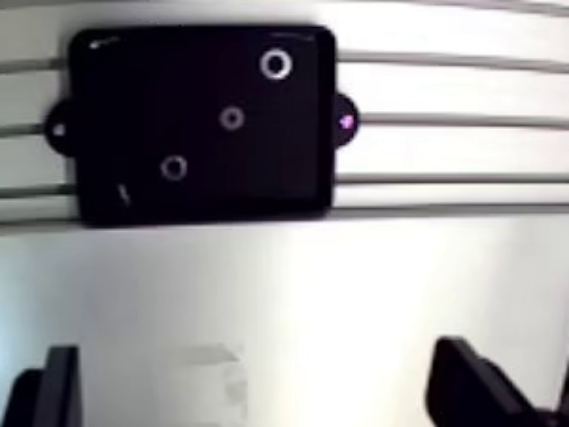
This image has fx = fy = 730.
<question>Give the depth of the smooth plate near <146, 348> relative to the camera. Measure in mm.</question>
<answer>593mm</answer>
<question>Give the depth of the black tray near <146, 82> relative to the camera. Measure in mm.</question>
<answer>531mm</answer>
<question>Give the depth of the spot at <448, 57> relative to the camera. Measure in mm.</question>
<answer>587mm</answer>
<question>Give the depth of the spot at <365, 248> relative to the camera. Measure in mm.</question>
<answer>606mm</answer>
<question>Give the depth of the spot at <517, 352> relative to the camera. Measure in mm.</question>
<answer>677mm</answer>
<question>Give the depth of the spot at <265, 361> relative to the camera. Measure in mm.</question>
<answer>620mm</answer>
